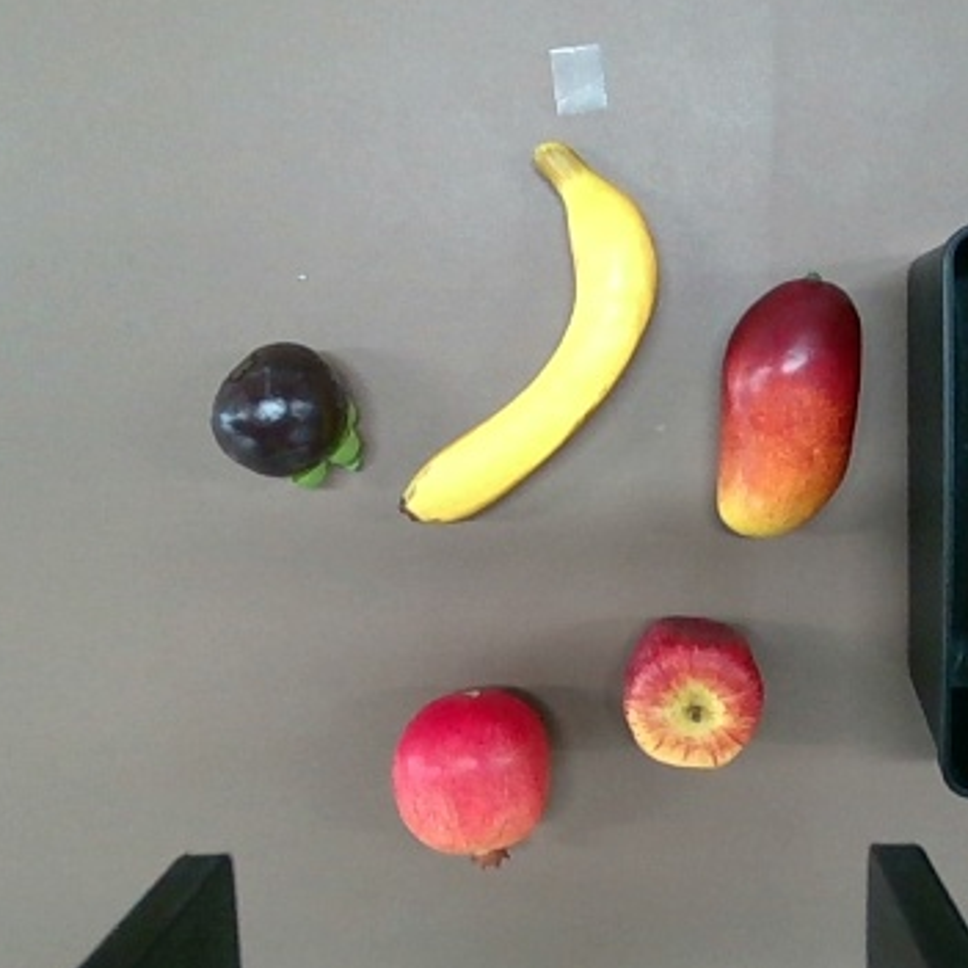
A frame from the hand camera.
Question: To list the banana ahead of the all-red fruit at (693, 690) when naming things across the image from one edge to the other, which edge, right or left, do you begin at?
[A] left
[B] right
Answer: [A] left

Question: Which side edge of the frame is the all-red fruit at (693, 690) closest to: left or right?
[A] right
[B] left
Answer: [A] right

